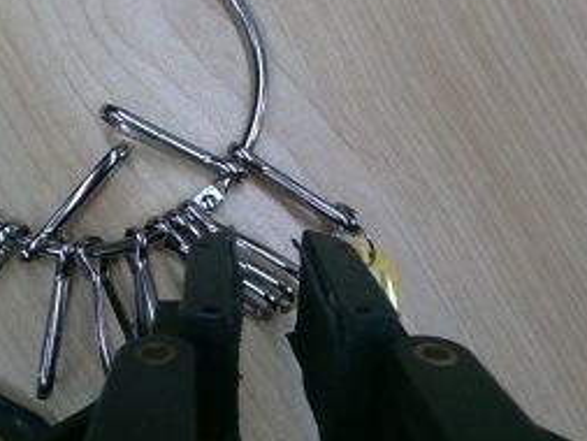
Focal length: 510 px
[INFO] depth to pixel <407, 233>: 5.5 in
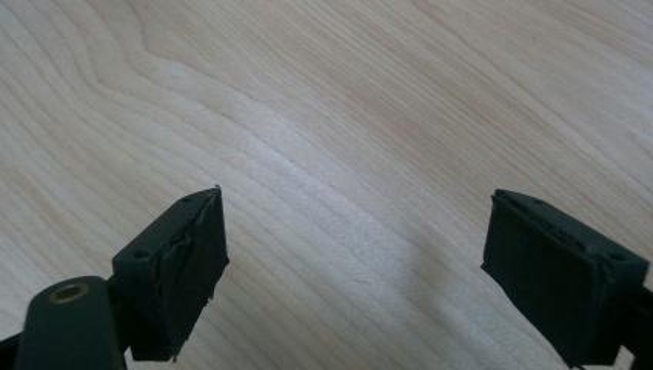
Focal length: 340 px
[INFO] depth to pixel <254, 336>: 4.6 in
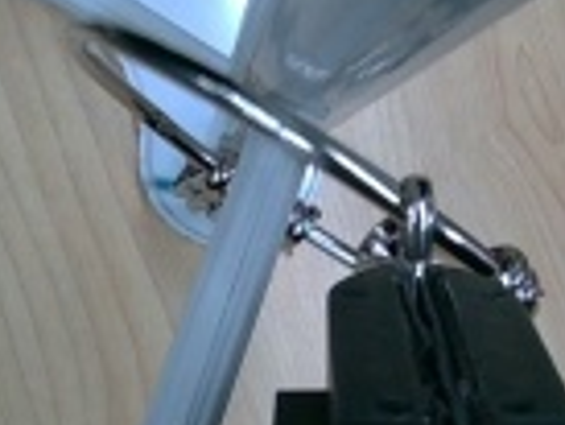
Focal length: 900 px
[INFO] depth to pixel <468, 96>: 12.2 in
